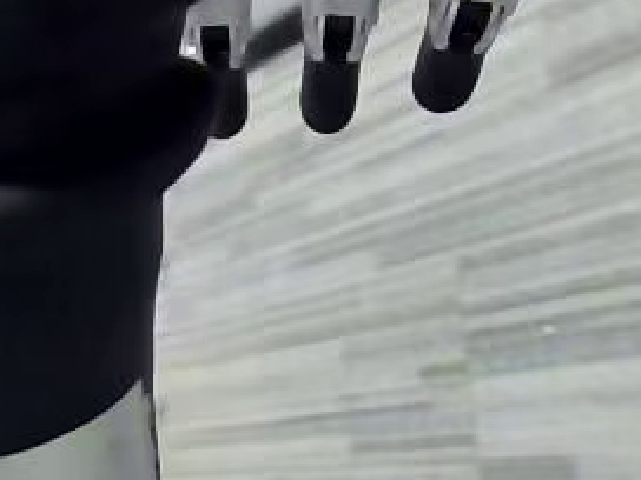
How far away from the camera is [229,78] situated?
0.154 m

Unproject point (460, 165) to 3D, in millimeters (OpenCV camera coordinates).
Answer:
(151, -81, 799)

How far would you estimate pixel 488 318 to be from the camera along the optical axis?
731 mm

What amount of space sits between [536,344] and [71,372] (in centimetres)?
67.6

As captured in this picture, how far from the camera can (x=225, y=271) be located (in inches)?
40.60

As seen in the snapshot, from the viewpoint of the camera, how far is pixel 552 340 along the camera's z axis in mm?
682

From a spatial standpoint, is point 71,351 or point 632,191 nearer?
point 71,351

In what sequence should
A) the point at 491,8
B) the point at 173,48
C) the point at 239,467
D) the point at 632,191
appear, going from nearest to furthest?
the point at 173,48 → the point at 491,8 → the point at 632,191 → the point at 239,467

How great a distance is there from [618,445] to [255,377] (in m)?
0.455

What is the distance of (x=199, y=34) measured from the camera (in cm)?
14.2

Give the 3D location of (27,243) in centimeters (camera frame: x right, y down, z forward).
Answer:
(-2.2, 0.0, 5.1)

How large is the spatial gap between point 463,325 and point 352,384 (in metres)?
0.155

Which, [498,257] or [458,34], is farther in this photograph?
[498,257]

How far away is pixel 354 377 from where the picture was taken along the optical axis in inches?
32.49

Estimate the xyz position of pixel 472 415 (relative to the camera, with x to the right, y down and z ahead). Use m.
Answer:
(0.148, 0.173, 0.718)

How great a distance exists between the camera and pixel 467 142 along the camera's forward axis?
2.621ft

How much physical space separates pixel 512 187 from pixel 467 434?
9.91 inches

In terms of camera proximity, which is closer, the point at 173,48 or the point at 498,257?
the point at 173,48

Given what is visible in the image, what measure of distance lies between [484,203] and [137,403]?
0.725m

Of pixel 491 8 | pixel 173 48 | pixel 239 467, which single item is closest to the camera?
pixel 173 48

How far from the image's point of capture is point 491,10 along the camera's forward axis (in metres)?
0.146

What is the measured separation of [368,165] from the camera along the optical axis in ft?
2.918

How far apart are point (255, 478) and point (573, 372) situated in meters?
0.421
